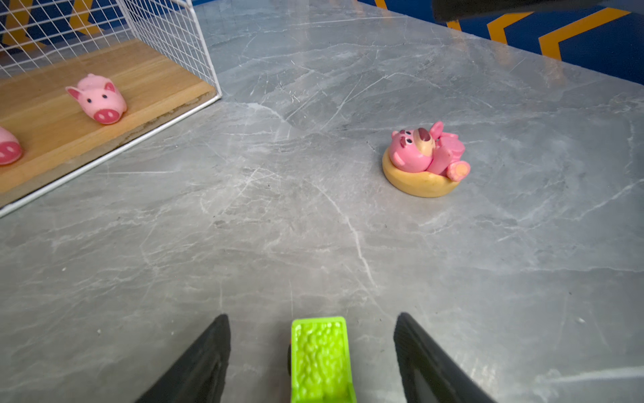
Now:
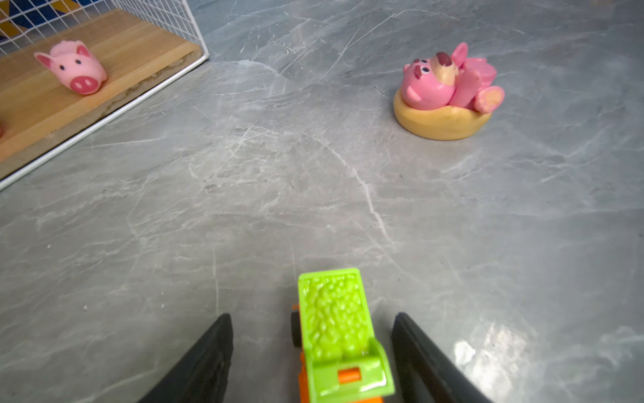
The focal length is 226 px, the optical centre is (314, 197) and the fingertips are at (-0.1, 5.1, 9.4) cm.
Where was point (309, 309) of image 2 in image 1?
[298, 352]
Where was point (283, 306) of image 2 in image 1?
[281, 339]
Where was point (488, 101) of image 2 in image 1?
[457, 173]
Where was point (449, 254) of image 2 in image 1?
[422, 299]
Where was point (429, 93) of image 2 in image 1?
[411, 160]
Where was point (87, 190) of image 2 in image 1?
[102, 216]
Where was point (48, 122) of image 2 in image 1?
[69, 148]
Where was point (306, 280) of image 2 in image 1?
[298, 325]
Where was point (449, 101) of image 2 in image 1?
[427, 168]
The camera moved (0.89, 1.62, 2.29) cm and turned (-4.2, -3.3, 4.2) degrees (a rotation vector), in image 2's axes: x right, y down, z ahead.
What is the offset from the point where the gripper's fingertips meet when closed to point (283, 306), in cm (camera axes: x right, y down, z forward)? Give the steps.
Match in image 1: (281, 339)
Lens distortion: small
Without the rotation = (281, 339) rotated by (4.2, 3.3, -4.2) degrees = (305, 318)
Disparity in x = 305 − 283 = 22 px
Pixels from centre = 305 − 314 = -9 px
Depth = (focal length × move right − pixels from centre × move ahead) ÷ disparity = (226 × 0.89 − (-9) × 2.29) ÷ 22 = (201.14 − (-20.61)) ÷ 22 = 221.75 ÷ 22 = 10.1 cm
Right of the camera ≈ -1.3 cm
Down from the camera ≈ 4.6 cm
From the fingertips = (right, down, depth) − fingertips = (-1.3, 4.6, 10.1) − (-0.1, 5.1, 9.4) = (-1.2, -0.5, 0.7) cm
Would closing now pinch that exact spot? maybe
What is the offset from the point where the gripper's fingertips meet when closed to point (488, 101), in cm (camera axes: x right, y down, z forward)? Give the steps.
Match in image 1: (457, 173)
Lens distortion: small, but non-square pixels can throw off triangulation
Estimated depth ≈ 13.3 cm
Right of the camera ≈ 10.3 cm
Down from the camera ≈ -5.3 cm
From the fingertips = (right, down, depth) − fingertips = (10.3, -5.3, 13.3) − (-0.1, 5.1, 9.4) = (10.4, -10.4, 3.9) cm
Would closing now pinch that exact spot? no
